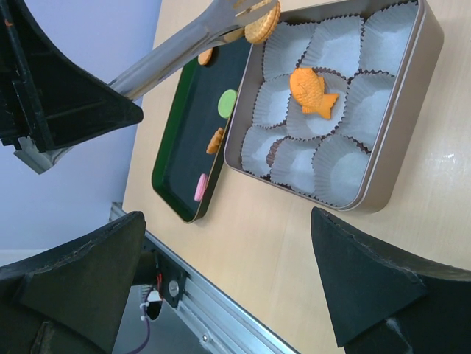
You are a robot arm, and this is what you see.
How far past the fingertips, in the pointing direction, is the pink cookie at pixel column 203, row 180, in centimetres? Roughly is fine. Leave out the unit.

21

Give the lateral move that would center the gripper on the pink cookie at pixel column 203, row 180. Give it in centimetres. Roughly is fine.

5 left

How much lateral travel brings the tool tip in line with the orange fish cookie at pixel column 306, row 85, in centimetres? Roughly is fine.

8 right

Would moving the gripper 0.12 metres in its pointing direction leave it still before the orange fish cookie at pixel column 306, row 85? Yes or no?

yes

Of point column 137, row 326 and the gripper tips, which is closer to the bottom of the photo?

point column 137, row 326

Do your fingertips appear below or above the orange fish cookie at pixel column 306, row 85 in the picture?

below

